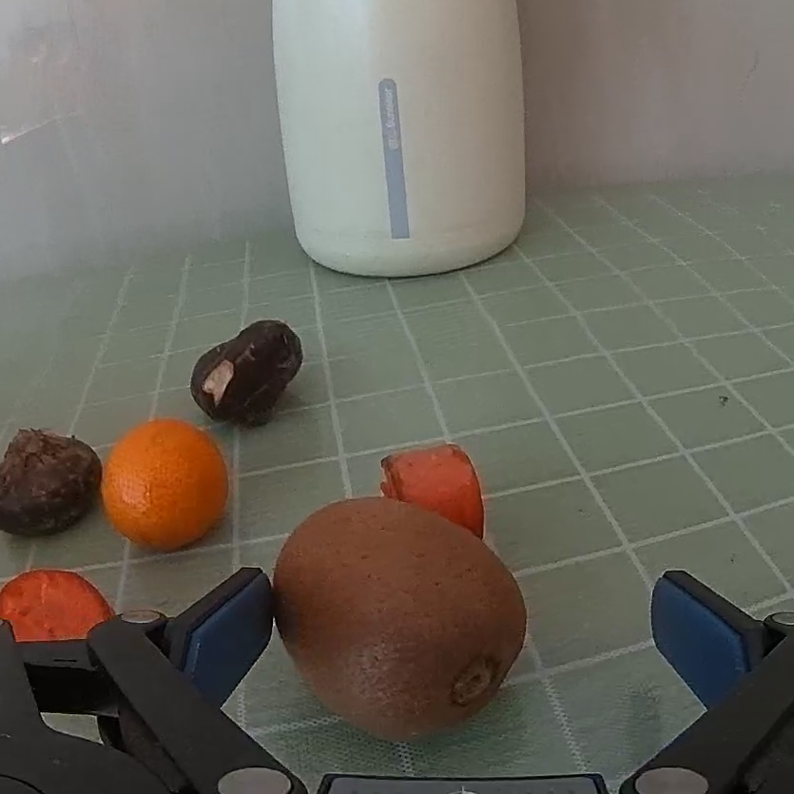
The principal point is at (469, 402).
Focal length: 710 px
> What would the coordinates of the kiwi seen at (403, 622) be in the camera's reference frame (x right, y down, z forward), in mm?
-11, 39, 127
